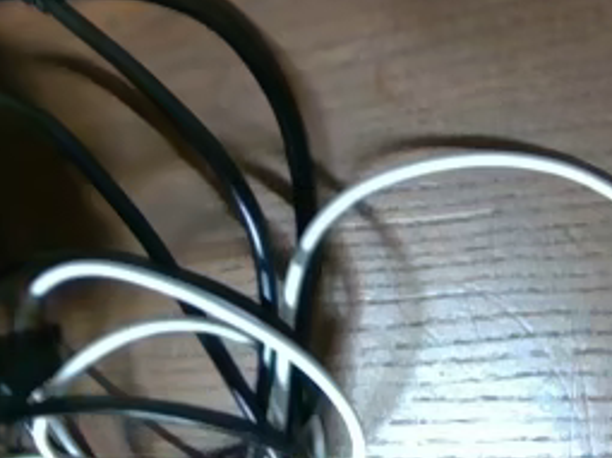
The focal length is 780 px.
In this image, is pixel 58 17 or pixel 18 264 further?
pixel 18 264

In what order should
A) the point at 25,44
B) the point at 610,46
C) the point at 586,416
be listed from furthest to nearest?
the point at 25,44 > the point at 586,416 > the point at 610,46

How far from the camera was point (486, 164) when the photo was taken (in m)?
0.170

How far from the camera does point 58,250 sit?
0.705 feet

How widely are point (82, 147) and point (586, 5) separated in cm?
12.5

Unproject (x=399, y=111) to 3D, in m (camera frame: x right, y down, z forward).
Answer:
(0.021, -0.026, 0.174)

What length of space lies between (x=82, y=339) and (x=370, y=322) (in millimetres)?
84

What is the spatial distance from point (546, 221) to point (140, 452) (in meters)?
0.133

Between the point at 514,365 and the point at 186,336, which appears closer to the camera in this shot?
the point at 514,365

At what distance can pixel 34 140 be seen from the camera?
208 mm

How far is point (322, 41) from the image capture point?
176 millimetres

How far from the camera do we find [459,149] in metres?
0.172

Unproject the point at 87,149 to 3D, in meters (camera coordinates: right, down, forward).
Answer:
(-0.055, -0.020, 0.203)

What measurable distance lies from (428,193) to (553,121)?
0.032 metres

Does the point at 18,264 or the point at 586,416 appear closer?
the point at 586,416

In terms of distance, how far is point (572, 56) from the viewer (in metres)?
0.159

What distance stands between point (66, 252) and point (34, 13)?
0.203ft

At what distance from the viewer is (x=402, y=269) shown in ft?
0.604

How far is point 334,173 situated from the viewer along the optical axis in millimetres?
183

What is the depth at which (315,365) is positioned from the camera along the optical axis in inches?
7.26

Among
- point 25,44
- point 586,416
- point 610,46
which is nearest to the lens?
point 610,46

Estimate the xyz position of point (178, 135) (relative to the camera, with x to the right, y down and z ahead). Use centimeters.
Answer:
(-3.1, -2.3, 19.4)

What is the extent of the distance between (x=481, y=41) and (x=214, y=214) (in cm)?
7.7
